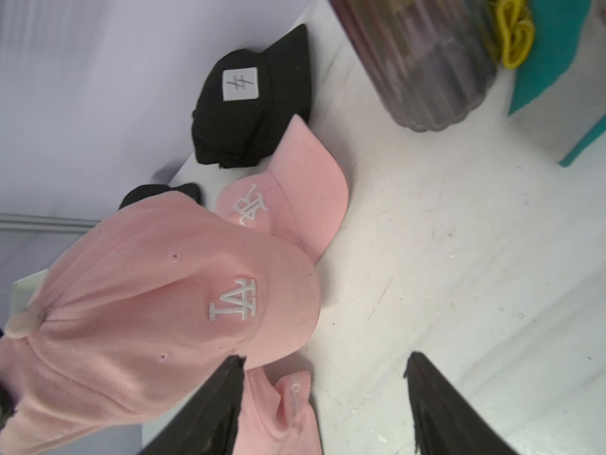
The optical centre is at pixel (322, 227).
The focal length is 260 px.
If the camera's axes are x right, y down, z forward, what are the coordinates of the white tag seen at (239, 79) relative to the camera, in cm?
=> (-12.3, -20.0, 38.1)
